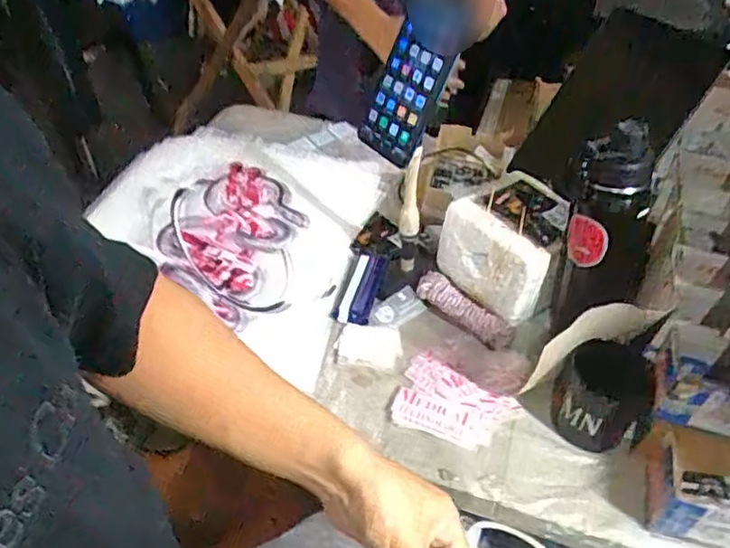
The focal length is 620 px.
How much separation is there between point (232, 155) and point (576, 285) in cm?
60.0

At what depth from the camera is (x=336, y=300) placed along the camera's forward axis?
83.6 cm

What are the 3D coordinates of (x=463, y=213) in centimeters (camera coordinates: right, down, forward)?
(12.0, -7.3, 76.1)

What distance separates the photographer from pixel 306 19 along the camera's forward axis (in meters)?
2.578

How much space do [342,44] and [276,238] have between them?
1.530 feet

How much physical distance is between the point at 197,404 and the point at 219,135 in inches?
29.38

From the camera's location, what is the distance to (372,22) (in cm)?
104.1

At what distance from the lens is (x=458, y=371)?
0.756 meters

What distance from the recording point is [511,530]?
0.661 meters

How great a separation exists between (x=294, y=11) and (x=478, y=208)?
2.267m

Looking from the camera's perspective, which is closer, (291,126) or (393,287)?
(393,287)

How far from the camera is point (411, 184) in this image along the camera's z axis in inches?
29.99

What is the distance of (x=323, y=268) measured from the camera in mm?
862

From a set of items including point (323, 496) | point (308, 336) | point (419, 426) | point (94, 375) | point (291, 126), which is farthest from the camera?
point (291, 126)

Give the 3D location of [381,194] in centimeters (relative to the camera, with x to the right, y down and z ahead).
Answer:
(2.8, -13.0, 102.6)

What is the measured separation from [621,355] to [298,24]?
2.344 metres

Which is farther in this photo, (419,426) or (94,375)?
(419,426)

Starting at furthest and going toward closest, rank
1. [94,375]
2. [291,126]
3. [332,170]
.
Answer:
[291,126] → [332,170] → [94,375]

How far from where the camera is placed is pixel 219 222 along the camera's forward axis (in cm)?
92.5

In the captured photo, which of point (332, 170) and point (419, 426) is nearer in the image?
point (419, 426)

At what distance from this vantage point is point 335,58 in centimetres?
120.9

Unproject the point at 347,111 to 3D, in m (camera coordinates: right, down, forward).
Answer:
(-0.035, -0.319, 1.228)

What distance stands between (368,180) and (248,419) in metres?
0.638
